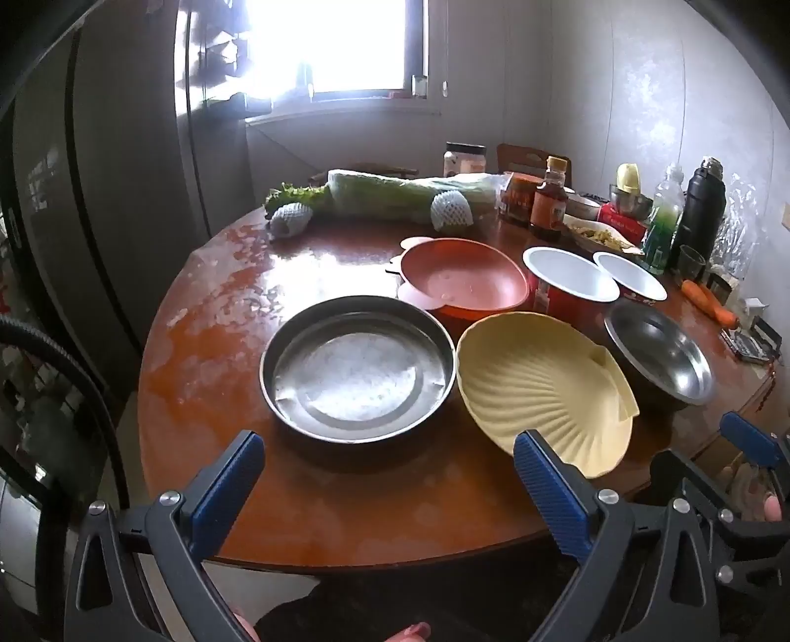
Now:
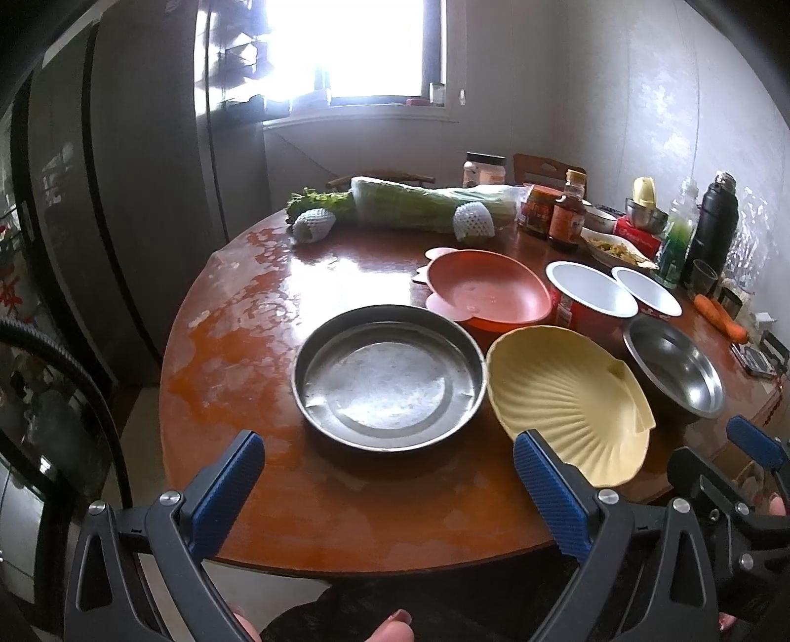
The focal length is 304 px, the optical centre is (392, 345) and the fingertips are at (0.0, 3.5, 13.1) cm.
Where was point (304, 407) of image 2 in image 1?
[272, 400]
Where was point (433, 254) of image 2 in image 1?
[407, 244]
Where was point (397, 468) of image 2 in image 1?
[366, 461]
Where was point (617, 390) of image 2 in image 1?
[599, 377]
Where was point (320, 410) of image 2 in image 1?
[290, 403]
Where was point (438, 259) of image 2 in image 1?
[412, 248]
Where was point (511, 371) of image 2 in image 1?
[484, 359]
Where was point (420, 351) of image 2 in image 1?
[391, 341]
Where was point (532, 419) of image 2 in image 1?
[507, 408]
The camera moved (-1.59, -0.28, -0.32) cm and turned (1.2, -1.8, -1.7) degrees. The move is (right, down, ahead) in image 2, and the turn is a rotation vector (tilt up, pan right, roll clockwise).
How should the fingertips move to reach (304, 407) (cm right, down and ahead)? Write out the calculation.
Match in image 1: (272, 400)
Lens distortion: too large to triangulate
Depth by eye ≈ 19.3 cm
Right of the camera ≈ -5.8 cm
Down from the camera ≈ 4.1 cm
Offset = (right, down, depth) − fingertips = (-5.8, 4.1, 19.3) − (0.0, 3.5, 13.1) = (-5.8, 0.6, 6.2) cm
Would closing now pinch that exact spot? no
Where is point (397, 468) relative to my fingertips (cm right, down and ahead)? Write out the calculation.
Match in image 1: (366, 461)
Lens distortion: too large to triangulate
Depth by eye ≈ 17.7 cm
Right of the camera ≈ 0.3 cm
Down from the camera ≈ 7.6 cm
Offset = (right, down, depth) − fingertips = (0.3, 7.6, 17.7) − (0.0, 3.5, 13.1) = (0.3, 4.1, 4.6) cm
Would closing now pinch that exact spot? no
